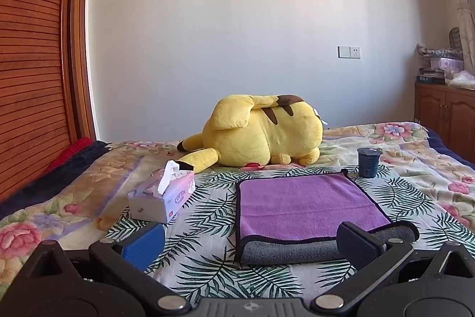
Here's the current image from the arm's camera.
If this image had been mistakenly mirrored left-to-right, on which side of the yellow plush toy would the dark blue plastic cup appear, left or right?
Left.
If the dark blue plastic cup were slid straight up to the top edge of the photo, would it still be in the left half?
No.
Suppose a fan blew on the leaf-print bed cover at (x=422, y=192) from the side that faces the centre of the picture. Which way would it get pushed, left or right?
Right.
